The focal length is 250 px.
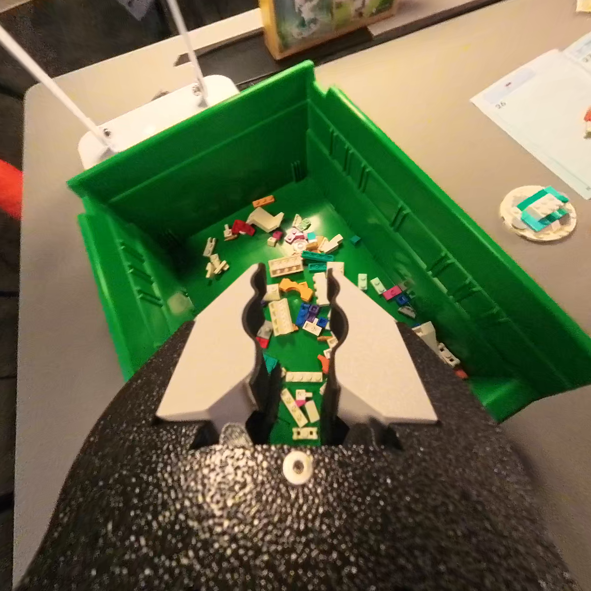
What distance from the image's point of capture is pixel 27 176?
333mm

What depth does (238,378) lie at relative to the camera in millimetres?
72

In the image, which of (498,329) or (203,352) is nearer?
(203,352)

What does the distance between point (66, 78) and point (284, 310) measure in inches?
20.68

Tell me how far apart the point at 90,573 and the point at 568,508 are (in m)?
0.289

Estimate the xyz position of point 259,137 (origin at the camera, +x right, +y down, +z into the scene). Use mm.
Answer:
(-33, -145, 227)

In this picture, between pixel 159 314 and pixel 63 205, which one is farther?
pixel 63 205

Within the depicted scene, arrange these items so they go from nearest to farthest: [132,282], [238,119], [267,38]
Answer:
[132,282]
[238,119]
[267,38]

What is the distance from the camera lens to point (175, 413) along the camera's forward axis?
0.063 m

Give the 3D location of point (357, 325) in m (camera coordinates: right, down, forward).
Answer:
(0.023, 0.011, 0.092)

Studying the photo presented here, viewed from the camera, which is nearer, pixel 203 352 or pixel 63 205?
pixel 203 352

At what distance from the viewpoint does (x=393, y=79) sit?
32.7cm

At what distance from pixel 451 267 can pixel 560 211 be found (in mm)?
171

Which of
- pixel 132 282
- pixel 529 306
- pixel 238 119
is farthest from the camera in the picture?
pixel 238 119

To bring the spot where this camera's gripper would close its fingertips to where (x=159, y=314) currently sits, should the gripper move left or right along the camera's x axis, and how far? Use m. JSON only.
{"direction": "left", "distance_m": 0.106}

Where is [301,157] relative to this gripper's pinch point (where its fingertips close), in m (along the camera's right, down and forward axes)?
(0.006, -0.133, 0.114)

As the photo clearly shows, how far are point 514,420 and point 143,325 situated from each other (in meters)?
0.290

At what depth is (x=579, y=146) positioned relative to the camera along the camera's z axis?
0.259 meters

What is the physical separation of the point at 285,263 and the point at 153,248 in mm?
131

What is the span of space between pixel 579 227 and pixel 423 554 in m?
0.343

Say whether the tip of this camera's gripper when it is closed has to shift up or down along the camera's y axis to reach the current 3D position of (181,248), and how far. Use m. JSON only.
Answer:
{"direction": "up", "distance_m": 0.037}

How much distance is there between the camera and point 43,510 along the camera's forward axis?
20.9cm

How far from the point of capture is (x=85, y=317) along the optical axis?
26.1 cm

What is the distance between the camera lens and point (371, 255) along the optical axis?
248 millimetres

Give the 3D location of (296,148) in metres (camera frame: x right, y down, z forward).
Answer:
(0.001, -0.151, 0.255)

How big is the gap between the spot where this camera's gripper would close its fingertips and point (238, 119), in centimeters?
15.0

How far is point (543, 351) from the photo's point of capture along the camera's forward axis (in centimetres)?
13.6
